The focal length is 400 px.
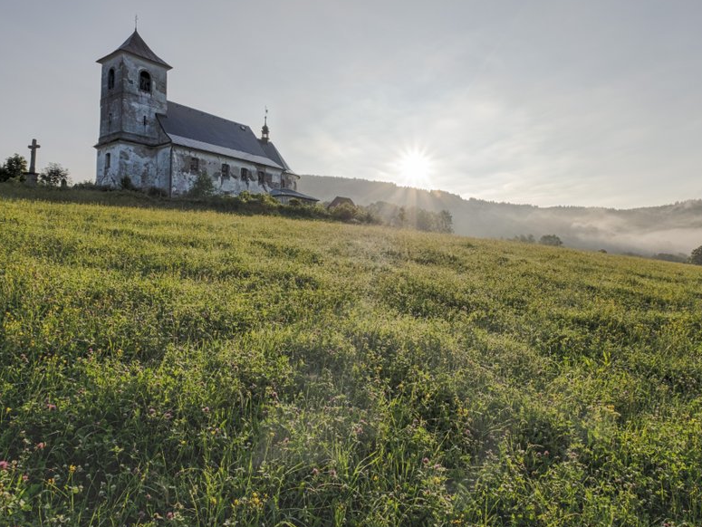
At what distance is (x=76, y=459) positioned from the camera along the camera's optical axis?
127 inches

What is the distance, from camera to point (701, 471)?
3.51 m

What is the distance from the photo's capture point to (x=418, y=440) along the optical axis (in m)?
3.63

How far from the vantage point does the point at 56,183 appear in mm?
31334

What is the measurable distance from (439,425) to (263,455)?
1756 millimetres

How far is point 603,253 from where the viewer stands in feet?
82.6

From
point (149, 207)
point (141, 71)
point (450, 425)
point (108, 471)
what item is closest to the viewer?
point (108, 471)

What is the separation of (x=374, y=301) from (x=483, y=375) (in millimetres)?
3116

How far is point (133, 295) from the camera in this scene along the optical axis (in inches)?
247

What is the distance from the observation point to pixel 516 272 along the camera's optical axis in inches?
485

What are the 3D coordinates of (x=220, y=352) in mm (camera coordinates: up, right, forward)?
(-1024, -1490, 4726)

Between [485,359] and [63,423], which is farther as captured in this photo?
[485,359]

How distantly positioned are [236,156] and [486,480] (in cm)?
4692

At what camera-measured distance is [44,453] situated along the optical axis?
3.25m

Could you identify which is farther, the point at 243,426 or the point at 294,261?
the point at 294,261

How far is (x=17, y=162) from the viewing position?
1235 inches

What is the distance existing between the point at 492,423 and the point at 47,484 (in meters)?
3.73

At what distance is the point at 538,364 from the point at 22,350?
6.29m

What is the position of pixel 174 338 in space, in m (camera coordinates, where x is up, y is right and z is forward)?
(-0.92, -2.18, 5.13)

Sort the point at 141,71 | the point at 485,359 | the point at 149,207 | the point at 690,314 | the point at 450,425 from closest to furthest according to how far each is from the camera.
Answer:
1. the point at 450,425
2. the point at 485,359
3. the point at 690,314
4. the point at 149,207
5. the point at 141,71

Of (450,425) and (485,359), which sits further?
(485,359)

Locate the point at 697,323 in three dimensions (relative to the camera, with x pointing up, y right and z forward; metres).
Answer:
(-1.37, 7.89, 8.53)

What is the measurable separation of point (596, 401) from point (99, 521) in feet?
16.2
